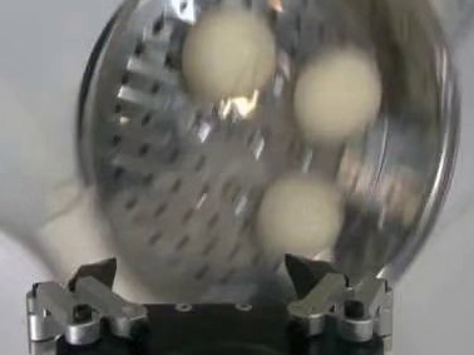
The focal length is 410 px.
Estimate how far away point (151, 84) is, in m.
0.323
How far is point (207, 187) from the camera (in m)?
0.352
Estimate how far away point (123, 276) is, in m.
0.292
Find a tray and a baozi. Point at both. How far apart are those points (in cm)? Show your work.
Tray: at (158, 169), depth ≈ 33.6 cm
Baozi: at (227, 53), depth ≈ 31.1 cm
Difference in the image plane ≈ 10.3 cm
Depth difference = 33.6 - 31.1 = 2.5 cm
Straight-line distance = √(difference in the image plane² + depth difference²) = √(10.3² + 2.5²) = 10.6 cm
